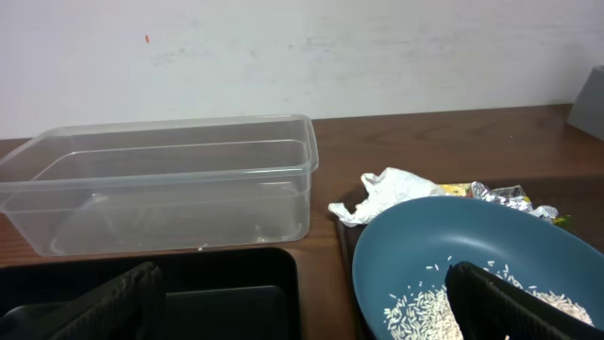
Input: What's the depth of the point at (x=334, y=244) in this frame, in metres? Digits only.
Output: 0.330
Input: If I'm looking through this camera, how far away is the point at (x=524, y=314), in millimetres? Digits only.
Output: 63
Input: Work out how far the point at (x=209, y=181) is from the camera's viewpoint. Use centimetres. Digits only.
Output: 28.3
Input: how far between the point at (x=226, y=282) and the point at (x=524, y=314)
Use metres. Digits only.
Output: 0.256
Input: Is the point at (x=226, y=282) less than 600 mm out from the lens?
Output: Yes
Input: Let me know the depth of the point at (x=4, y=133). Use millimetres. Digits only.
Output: 594
